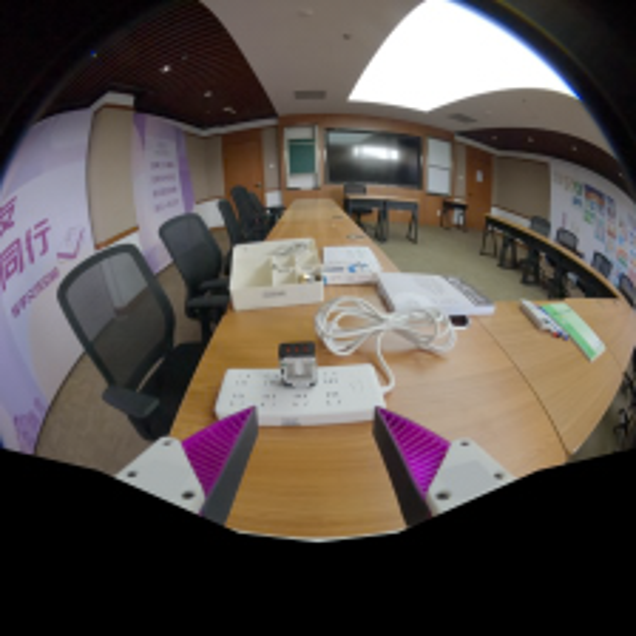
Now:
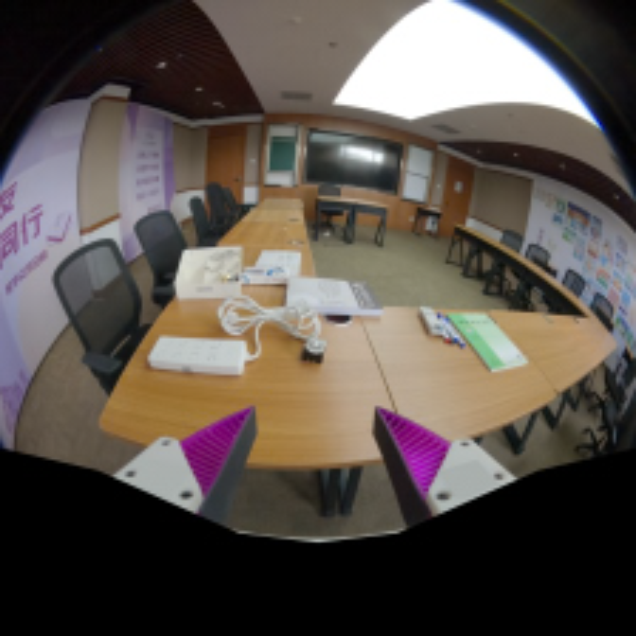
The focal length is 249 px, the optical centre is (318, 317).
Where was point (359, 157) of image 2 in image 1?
[379, 154]
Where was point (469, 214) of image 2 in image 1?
[492, 203]
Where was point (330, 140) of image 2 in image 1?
[349, 139]
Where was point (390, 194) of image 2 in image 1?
[414, 189]
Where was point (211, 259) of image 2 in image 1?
[275, 255]
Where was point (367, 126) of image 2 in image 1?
[383, 121]
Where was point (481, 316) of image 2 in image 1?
[562, 305]
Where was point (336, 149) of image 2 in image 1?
[355, 147]
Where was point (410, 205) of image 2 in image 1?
[435, 199]
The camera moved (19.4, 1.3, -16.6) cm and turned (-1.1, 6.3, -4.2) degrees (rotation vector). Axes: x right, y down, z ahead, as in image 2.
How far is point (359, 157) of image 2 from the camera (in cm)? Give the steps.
Match in image 1: (379, 154)
Lens distortion: too large to triangulate
Depth ~ 474.3 cm
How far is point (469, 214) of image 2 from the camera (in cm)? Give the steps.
Match in image 1: (492, 203)
Lens distortion: too large to triangulate
Depth ~ 583.4 cm
